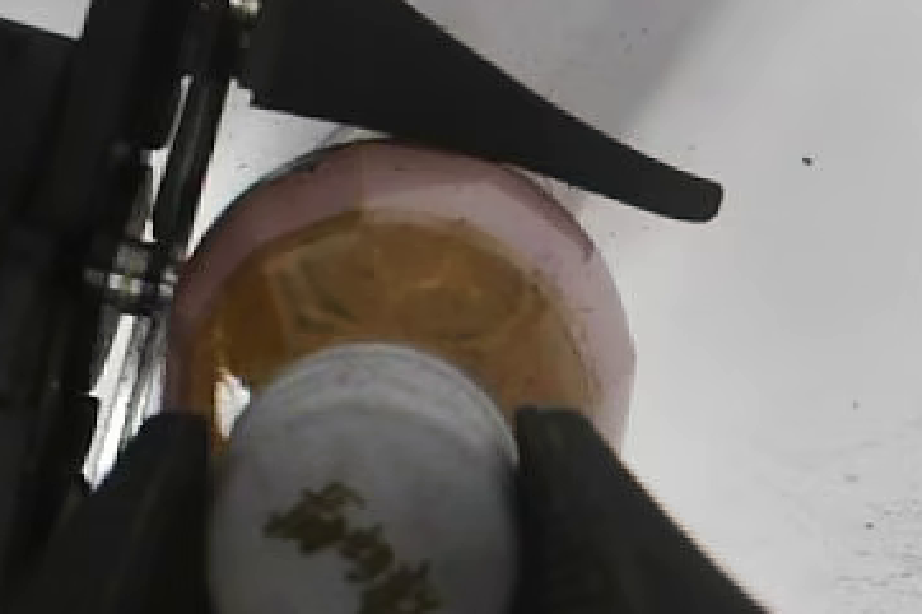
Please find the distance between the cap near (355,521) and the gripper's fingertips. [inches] 0.4 in, roughly.
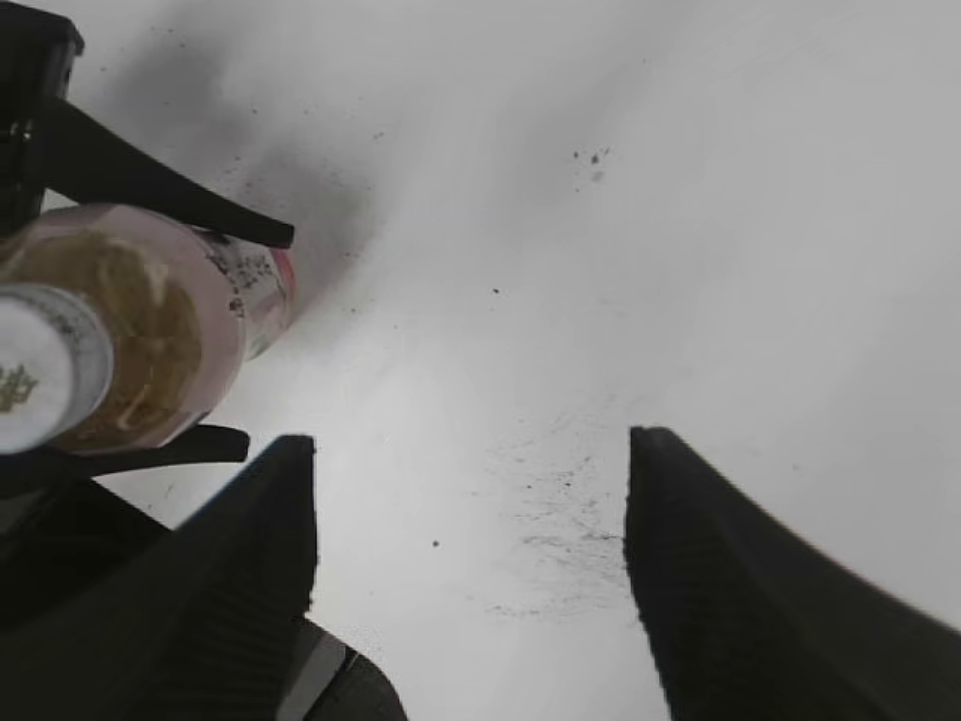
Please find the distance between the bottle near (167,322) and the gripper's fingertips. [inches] 4.4 in, roughly.
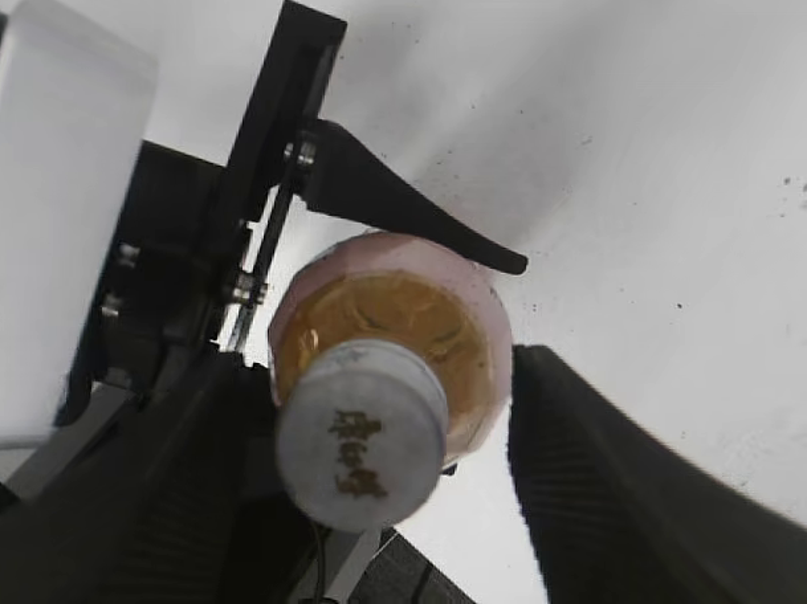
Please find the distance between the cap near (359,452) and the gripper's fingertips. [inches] 0.5 in, roughly.
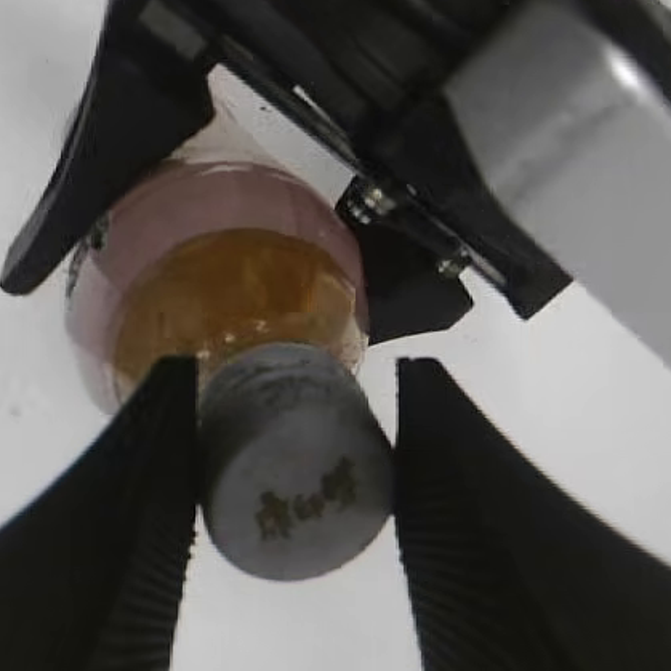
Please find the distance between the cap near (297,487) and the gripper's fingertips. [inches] 0.5 in, roughly.
